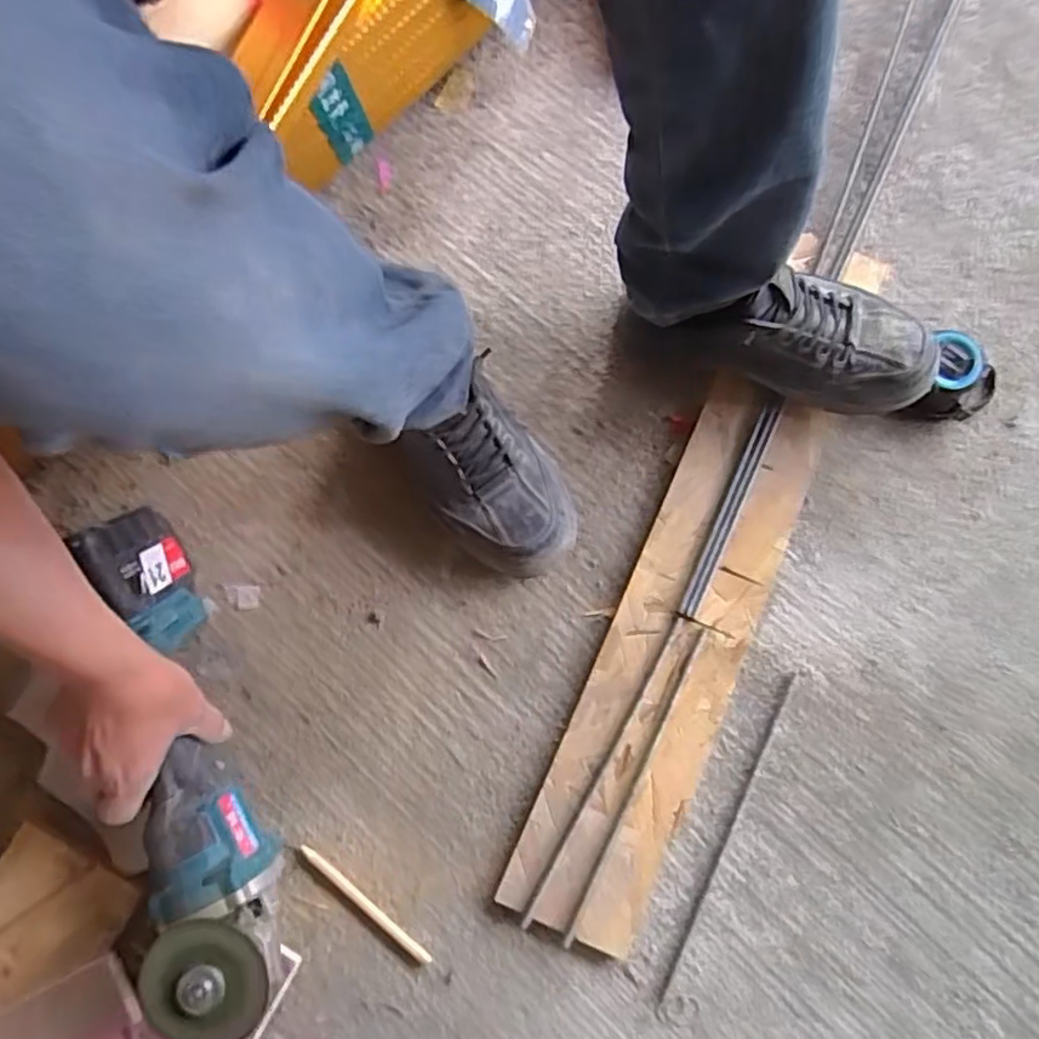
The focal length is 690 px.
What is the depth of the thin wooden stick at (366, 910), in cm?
53.3
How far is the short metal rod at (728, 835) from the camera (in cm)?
54.5
